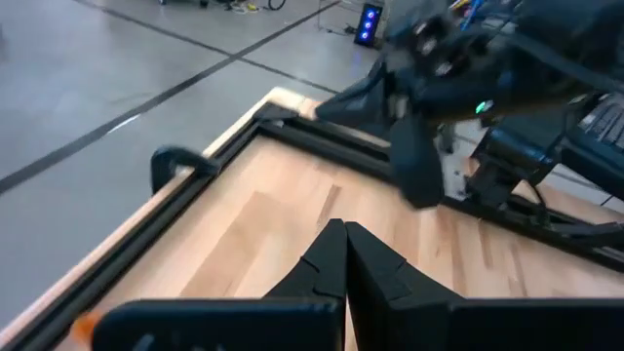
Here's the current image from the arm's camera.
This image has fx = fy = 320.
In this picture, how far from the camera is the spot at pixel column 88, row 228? About 1261 millimeters
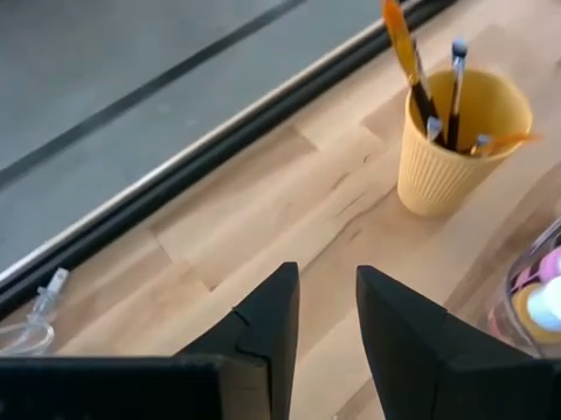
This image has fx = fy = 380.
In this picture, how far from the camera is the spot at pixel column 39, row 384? About 36 millimeters
